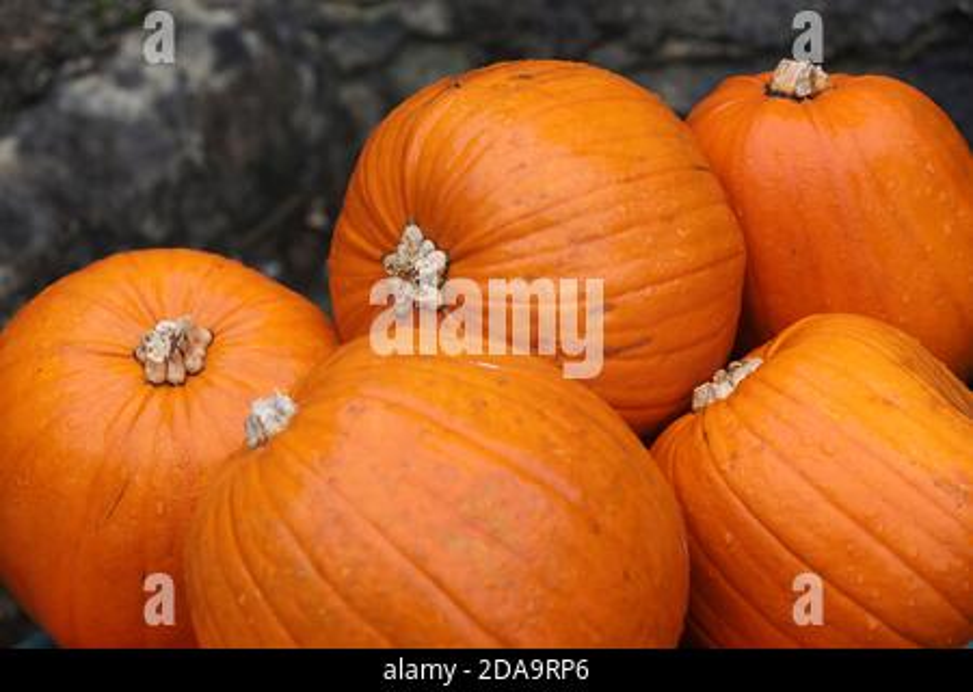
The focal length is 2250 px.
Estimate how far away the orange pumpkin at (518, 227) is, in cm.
112.5
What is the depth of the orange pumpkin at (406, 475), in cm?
98.9
